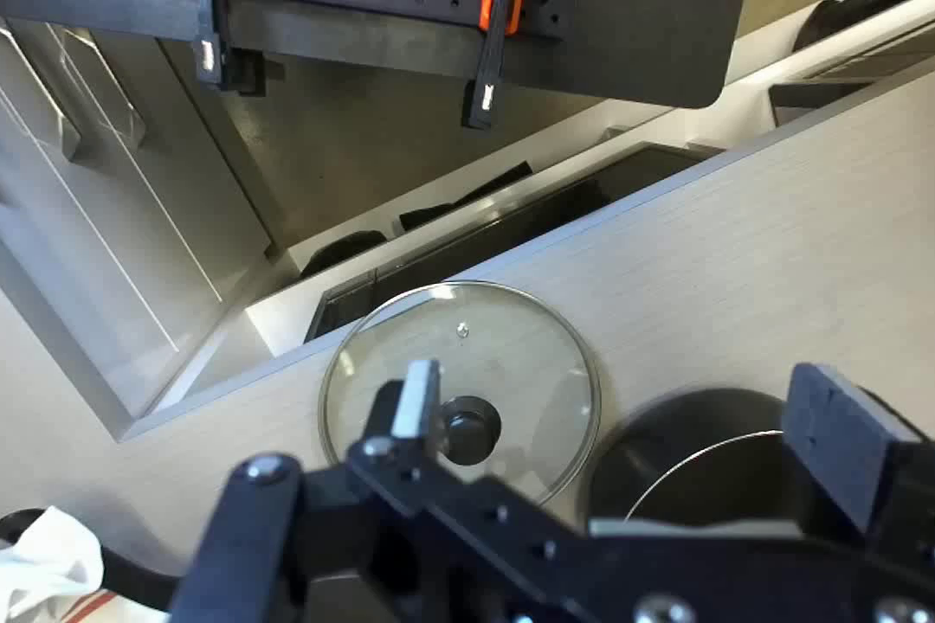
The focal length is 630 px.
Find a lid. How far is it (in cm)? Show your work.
Location: (519, 379)
Opposite edges: (334, 357), (597, 409)
Apparent span = √((597 − 334)² + (409 − 357)²) = 268 px
Real span ≈ 23.8 cm
Depth = focal length × real span ÷ apparent span = 630 × 23.8 ÷ 268 = 55.9 cm
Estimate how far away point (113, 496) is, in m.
0.568
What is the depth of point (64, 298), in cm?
61.6
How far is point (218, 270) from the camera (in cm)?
102.1
